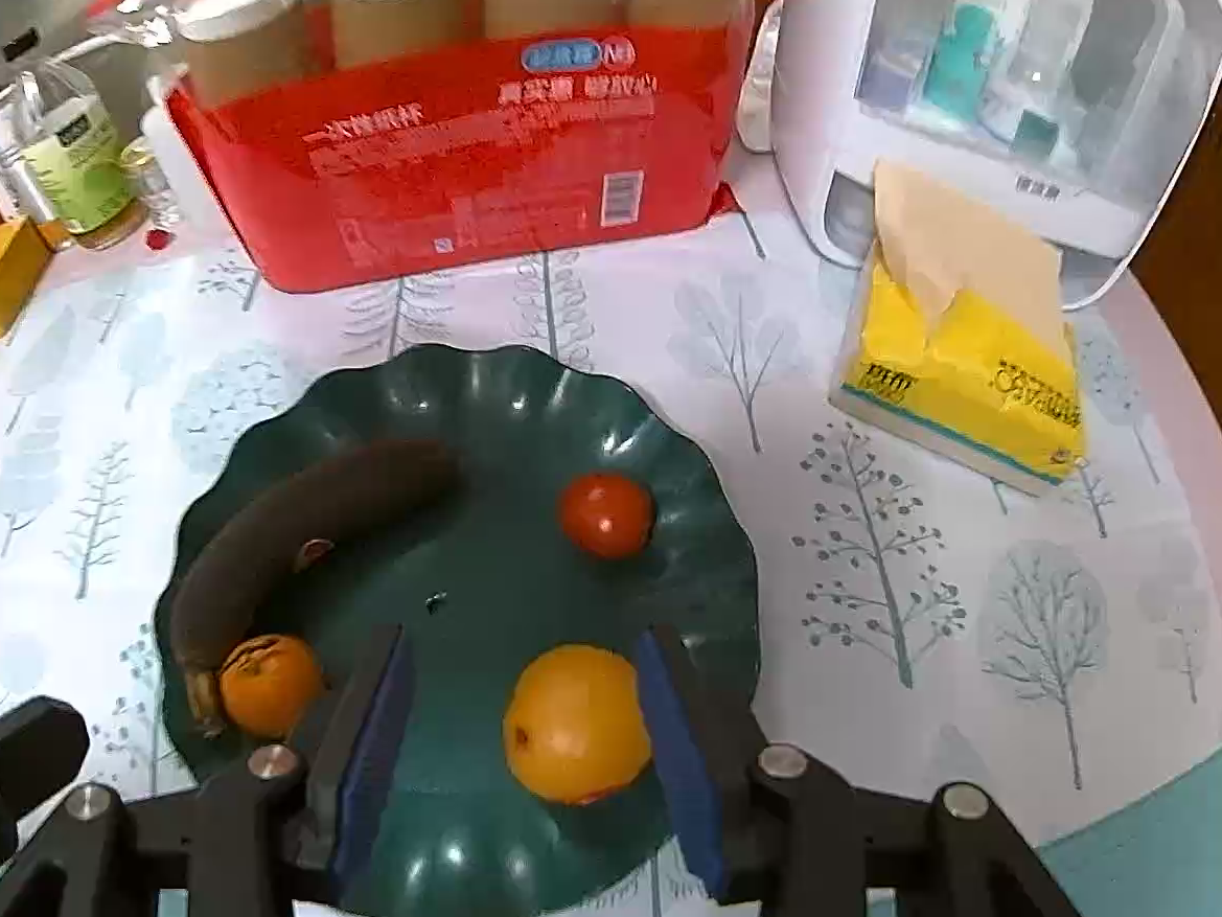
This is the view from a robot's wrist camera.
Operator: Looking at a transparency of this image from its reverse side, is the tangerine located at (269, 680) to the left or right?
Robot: right
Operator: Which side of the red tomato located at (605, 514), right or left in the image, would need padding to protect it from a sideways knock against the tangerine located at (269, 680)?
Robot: left
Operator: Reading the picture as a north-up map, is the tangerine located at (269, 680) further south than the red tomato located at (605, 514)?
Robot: yes
